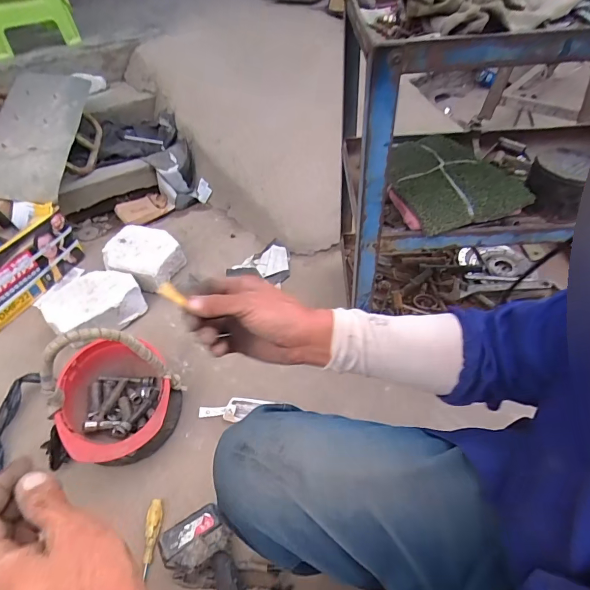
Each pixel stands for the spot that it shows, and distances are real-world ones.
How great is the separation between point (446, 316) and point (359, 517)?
0.233 meters

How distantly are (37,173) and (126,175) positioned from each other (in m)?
0.317

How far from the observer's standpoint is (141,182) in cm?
163.0

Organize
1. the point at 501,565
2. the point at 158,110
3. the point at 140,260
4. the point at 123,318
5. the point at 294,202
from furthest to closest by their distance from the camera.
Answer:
the point at 158,110 → the point at 294,202 → the point at 140,260 → the point at 123,318 → the point at 501,565

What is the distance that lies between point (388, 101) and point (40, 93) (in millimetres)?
1577

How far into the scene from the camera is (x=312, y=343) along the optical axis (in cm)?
38.8

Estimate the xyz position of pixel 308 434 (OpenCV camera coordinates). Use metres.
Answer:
(0.014, 0.140, 0.387)

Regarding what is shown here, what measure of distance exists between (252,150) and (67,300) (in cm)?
90.9

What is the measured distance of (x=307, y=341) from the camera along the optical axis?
15.21 inches

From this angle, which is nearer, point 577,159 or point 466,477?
point 466,477

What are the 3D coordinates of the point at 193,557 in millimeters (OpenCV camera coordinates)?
(-173, 449, 659)

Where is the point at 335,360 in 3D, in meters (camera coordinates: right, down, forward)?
(0.042, 0.068, 0.401)

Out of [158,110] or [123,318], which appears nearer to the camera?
[123,318]

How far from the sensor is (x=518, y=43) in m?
0.473

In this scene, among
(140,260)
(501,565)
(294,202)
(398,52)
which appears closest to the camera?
(501,565)

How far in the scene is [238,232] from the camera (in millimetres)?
1474

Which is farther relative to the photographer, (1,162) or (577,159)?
(1,162)

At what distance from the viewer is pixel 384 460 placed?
0.382 m

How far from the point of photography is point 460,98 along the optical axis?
237.2cm

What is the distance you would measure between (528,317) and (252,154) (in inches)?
55.03

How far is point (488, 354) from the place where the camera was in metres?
0.400

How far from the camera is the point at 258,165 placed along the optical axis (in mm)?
1583

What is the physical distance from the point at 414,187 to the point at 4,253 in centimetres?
117.0
